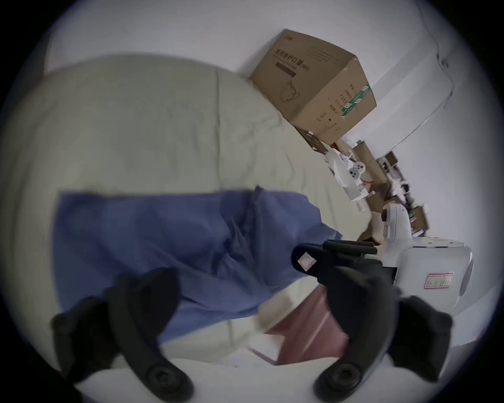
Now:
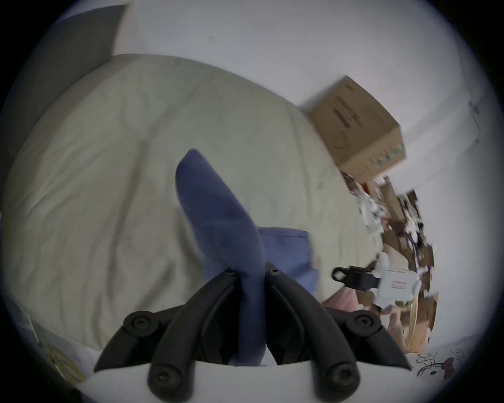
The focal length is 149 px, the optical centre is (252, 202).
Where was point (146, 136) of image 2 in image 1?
out of view
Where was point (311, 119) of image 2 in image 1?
[252, 81]
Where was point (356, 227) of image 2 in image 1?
[329, 189]
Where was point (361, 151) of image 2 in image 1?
[315, 95]
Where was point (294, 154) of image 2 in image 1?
[209, 103]
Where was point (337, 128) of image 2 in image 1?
[282, 81]
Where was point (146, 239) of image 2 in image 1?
out of view
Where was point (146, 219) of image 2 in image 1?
out of view
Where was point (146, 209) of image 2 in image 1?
out of view
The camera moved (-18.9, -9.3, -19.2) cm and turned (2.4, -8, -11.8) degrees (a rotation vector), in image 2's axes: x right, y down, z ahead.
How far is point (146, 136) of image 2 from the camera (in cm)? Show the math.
Match in image 1: out of view, so can't triangulate
Estimated depth ≈ 27.2 cm
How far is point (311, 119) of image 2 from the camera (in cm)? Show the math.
Match in image 1: (252, 81)
Lens distortion: too large to triangulate
Estimated depth ≈ 101.6 cm
